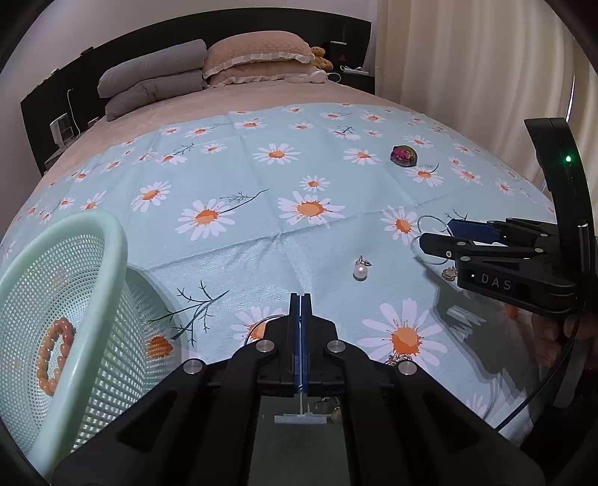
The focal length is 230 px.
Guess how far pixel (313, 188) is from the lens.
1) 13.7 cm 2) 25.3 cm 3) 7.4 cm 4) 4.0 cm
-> 2)
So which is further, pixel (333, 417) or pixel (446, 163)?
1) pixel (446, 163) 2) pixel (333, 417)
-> 1)
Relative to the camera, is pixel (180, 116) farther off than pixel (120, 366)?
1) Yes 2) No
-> 1)
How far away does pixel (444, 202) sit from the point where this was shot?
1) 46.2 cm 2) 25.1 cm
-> 2)
